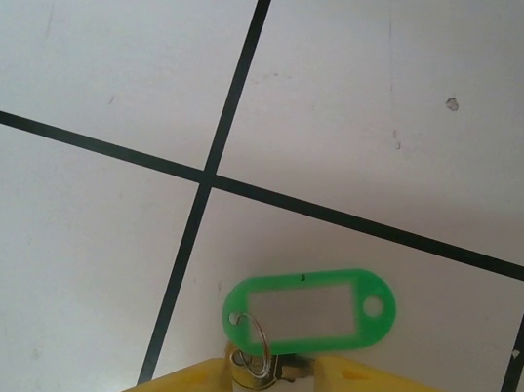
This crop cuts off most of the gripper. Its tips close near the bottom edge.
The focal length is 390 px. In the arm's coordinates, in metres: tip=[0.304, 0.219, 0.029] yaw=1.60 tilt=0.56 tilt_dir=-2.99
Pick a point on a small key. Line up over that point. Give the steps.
Small key: at (253, 371)
Where the gripper would land: (277, 359)
Gap right in the image ~ -0.007 m
Gap up in the image ~ -0.004 m
Image right, in the arm's axes = (cos(yaw), sin(yaw)) = (cos(1.60), sin(1.60)) = (-0.029, 1.000)
Image up, in the arm's axes = (-sin(yaw), cos(yaw)) = (-1.000, -0.029)
Move = gap right * image right + gap up * image up = -0.007 * (-0.029, 1.000) + (-0.004) * (-1.000, -0.029) = (0.004, -0.007) m
New position = tip + move = (0.304, 0.219) + (0.004, -0.007) = (0.308, 0.212) m
Distance to move = sqrt(0.004**2 + (-0.007)**2) = 0.008 m
Lined up already (within 0.02 m)? 0.008 < 0.02, so yes
